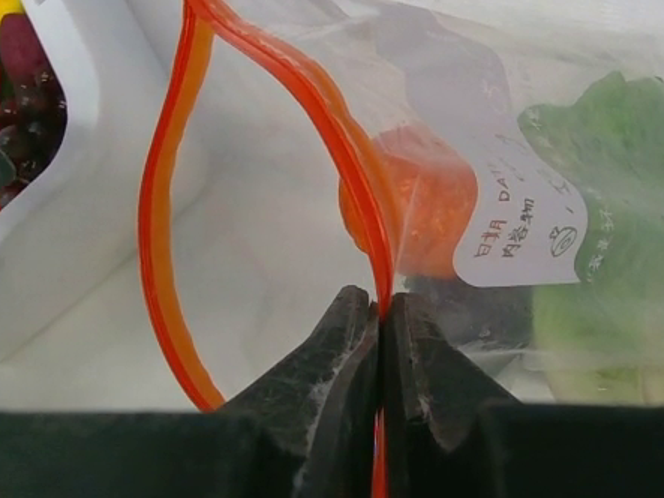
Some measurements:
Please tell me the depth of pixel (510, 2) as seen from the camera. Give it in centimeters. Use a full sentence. The depth of pixel (510, 2) is 37.5 centimeters.
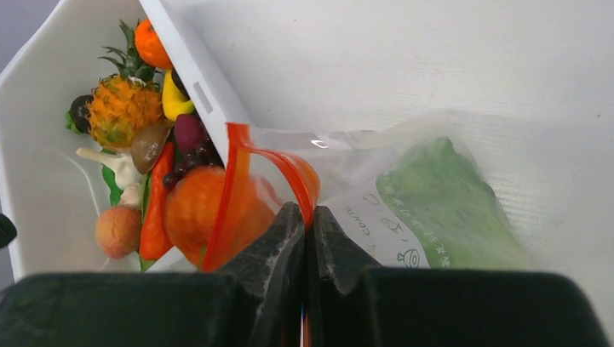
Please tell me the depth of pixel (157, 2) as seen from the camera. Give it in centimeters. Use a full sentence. The depth of pixel (157, 2) is 38.0 centimeters.
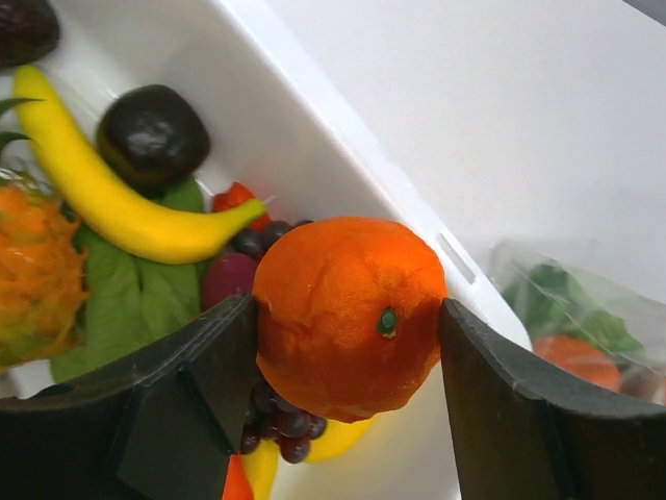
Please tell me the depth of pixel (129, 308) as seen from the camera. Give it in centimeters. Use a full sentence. The depth of pixel (129, 308) is 27.4 centimeters.
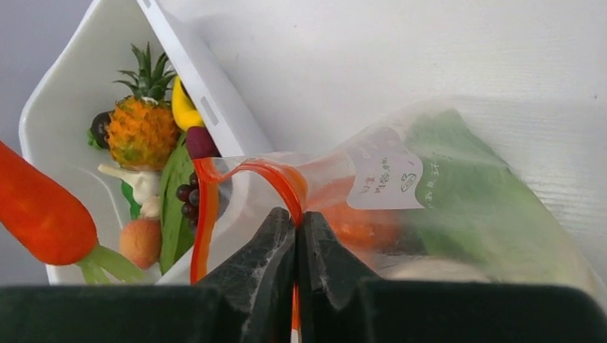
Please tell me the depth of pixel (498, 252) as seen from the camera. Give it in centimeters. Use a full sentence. The depth of pixel (498, 252) is 34.2 centimeters.
